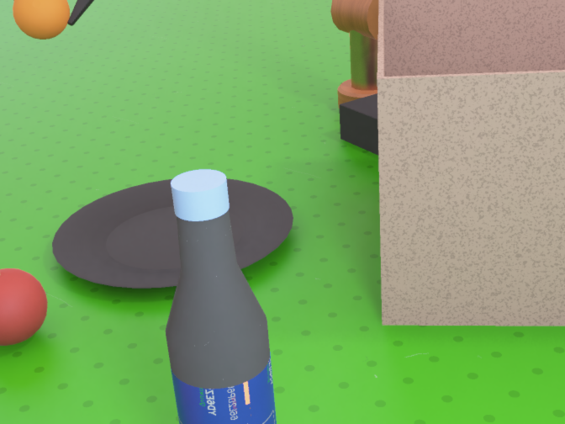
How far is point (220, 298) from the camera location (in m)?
0.459

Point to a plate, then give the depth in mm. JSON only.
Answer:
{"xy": [147, 234], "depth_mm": 900}

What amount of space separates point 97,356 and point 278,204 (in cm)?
29.5

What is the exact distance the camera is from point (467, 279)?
69.2 centimetres

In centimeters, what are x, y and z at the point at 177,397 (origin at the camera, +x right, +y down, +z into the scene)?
(-6.2, 11.0, 49.3)

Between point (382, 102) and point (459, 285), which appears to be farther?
point (459, 285)

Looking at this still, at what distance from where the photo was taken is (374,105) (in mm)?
1089

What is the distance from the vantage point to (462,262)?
27.00 inches

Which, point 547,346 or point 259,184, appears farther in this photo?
point 259,184

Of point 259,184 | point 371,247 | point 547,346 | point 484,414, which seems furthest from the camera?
point 259,184

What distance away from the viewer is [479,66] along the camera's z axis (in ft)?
2.985

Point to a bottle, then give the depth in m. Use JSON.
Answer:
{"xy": [215, 315], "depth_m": 0.459}

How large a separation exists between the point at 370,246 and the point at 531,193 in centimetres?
22.9

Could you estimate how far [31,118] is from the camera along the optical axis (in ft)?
4.270

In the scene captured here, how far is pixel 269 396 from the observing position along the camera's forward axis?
1.634 ft

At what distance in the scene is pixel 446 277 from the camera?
69.4 cm

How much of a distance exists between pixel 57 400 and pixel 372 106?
59.6 cm

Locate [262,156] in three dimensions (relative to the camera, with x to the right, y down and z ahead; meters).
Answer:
(-0.026, -0.072, 1.088)

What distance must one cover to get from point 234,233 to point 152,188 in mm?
152
